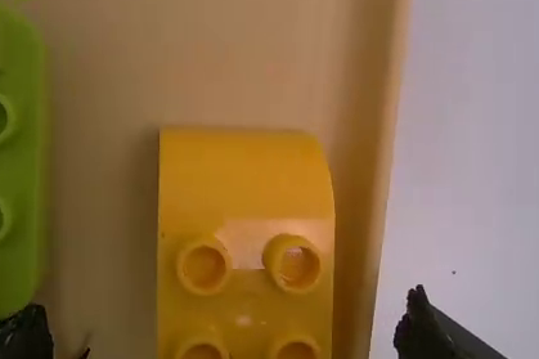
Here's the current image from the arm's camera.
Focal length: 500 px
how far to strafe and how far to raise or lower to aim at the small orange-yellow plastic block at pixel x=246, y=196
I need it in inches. right by 0.2 inches / up by 1.0 inches
